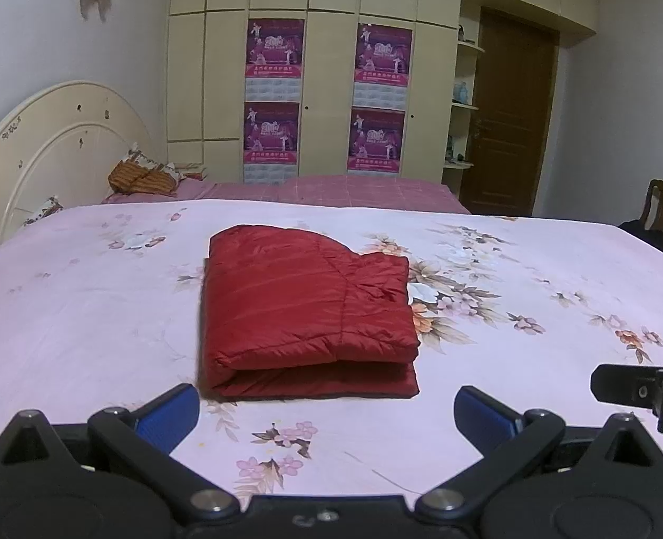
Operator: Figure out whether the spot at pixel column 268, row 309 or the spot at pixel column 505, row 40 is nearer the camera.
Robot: spot at pixel column 268, row 309
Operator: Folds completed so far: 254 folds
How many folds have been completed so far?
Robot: 254 folds
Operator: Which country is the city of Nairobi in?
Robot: Nairobi is in Kenya.
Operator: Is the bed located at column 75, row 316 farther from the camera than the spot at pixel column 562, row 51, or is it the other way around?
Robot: spot at pixel column 562, row 51
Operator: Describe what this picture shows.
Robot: A gripper with blue pads faces a folded red quilted item on a pale floral sheet, in a bedroom with cream cupboards and a brown door.
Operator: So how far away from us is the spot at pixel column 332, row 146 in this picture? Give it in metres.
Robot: 2.69
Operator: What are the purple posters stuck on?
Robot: The cream cupboard doors
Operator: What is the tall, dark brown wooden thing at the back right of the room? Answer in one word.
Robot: Door
